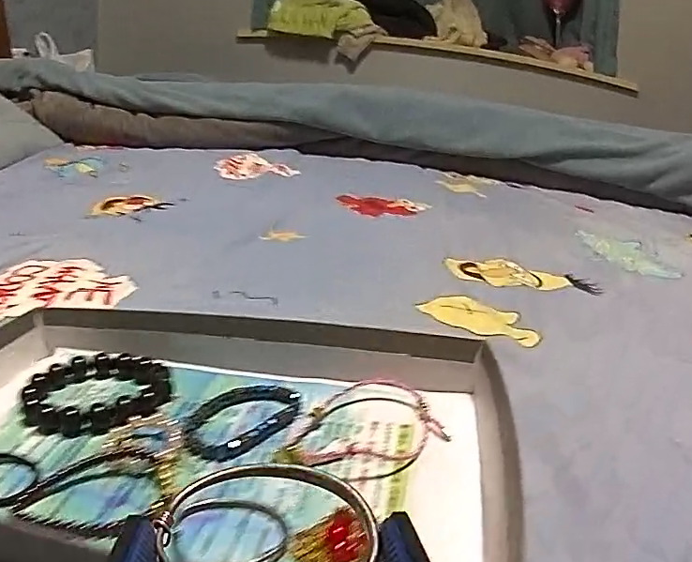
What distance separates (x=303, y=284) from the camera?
0.490 metres

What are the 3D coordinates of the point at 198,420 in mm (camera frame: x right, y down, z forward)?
(-76, 71, 285)

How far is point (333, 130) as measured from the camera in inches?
46.58

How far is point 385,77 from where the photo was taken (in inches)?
88.57

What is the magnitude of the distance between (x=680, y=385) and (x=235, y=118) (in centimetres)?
103.2

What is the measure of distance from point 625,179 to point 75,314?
3.511 feet

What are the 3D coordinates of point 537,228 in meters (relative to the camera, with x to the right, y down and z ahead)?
(0.265, -0.079, 0.770)

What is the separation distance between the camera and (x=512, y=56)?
215.4 cm

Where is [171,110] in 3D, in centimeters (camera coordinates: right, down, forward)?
(-37.1, -39.0, 120.6)

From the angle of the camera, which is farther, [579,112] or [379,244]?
[579,112]

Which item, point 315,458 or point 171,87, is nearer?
point 315,458

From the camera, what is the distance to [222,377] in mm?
331

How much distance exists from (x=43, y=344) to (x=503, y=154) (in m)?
0.987

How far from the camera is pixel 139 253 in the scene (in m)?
0.556

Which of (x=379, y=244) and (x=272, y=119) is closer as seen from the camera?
(x=379, y=244)

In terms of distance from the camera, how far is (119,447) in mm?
261

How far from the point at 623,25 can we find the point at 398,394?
231.1 cm

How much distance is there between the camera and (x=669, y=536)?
21.9cm

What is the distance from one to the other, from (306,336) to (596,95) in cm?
223.0

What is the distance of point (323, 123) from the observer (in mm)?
1182

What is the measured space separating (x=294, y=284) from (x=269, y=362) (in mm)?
161

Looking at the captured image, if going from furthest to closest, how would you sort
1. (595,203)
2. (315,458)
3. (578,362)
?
(595,203), (578,362), (315,458)

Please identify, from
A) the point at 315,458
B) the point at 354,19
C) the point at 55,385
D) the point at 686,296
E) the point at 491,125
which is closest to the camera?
the point at 315,458
